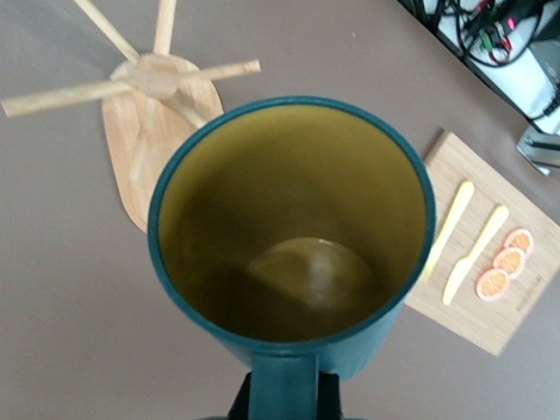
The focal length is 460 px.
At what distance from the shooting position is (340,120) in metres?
0.149

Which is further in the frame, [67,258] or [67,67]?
[67,258]

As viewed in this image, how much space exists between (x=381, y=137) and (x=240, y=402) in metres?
0.091

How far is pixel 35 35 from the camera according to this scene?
0.504m

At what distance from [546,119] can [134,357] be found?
2.251 feet

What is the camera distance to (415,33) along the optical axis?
1.972 feet

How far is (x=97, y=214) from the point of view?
0.556 metres

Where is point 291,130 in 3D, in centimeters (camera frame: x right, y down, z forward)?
(0.4, -2.7, 15.9)

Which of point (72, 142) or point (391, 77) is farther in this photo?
point (391, 77)

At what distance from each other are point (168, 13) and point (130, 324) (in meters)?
0.420

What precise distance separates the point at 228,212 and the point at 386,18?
49.8 centimetres

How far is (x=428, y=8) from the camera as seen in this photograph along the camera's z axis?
599 millimetres

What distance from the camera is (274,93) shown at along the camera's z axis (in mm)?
575

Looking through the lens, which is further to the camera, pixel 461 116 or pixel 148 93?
pixel 461 116

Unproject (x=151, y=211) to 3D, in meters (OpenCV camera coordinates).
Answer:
(-0.036, 0.001, 0.136)

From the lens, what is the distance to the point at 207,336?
2.050 feet

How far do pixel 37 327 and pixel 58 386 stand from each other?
85 millimetres

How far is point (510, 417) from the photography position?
2.670 ft

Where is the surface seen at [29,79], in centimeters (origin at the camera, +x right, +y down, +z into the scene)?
(-25.9, -13.5, 51.2)

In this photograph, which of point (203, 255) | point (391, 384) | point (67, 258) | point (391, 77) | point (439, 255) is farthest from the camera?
point (391, 384)

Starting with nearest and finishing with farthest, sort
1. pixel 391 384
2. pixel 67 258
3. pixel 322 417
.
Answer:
pixel 322 417 → pixel 67 258 → pixel 391 384

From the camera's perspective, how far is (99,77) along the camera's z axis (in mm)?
527

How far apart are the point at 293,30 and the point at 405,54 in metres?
0.153
